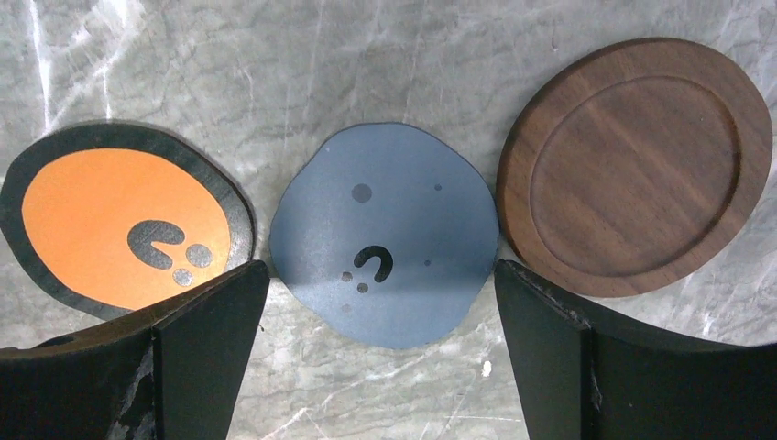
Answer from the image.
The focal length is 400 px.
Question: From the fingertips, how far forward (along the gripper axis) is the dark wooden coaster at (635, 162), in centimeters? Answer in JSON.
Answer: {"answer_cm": 1.9}

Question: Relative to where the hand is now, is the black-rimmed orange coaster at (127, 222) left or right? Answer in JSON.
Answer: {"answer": "left"}

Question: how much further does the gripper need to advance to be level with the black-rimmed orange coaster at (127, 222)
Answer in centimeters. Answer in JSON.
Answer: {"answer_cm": 0.9}

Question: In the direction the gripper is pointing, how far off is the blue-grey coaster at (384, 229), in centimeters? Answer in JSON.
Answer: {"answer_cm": 0.8}

